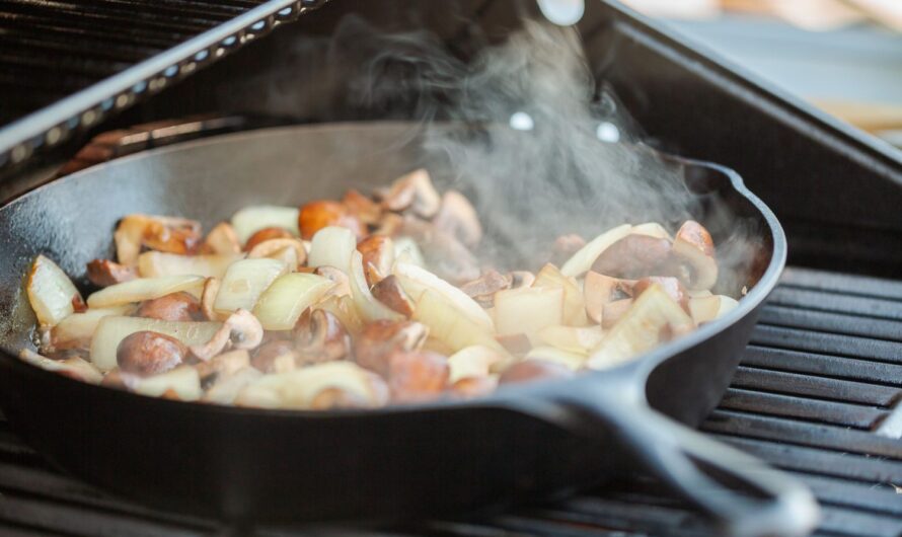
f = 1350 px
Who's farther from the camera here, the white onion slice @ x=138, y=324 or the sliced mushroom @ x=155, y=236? The sliced mushroom.
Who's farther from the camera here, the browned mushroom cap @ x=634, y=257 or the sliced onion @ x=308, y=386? The browned mushroom cap.
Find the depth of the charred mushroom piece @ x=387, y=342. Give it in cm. 45.0 cm.
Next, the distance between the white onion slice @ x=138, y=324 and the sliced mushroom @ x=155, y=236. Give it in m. 0.089 m.
